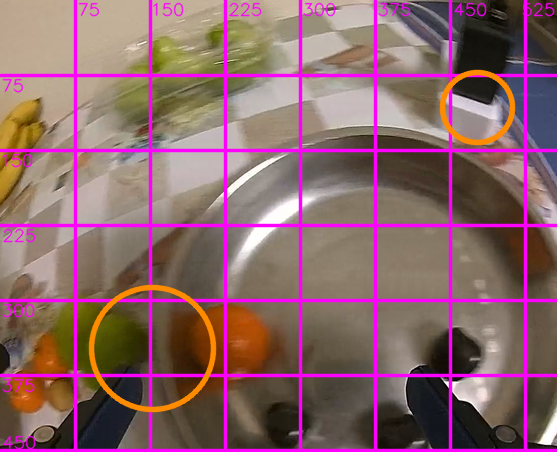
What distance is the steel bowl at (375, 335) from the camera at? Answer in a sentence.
The scene depth at the steel bowl at (375, 335) is 16.1 cm.
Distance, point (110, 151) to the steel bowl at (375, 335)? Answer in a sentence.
A string stretched from point (110, 151) to the steel bowl at (375, 335) would measure 30.4 cm.
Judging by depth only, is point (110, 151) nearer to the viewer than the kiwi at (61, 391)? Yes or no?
No.
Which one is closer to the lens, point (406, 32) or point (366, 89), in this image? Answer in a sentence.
Of point (406, 32) and point (366, 89), the one in front from the camera's view is point (366, 89).
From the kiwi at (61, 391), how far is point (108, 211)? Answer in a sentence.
Measured point to point, the kiwi at (61, 391) and point (108, 211) are 15.7 cm apart.
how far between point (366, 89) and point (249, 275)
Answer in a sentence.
Measured in 3D, the distance from point (366, 89) to point (249, 275) is 19.3 cm.
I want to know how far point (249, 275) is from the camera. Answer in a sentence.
The estimated depth of point (249, 275) from the camera is 19.1 cm.
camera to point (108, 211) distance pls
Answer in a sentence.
Point (108, 211) lies at roughly 25.0 cm from the camera.
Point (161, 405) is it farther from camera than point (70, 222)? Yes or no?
No.
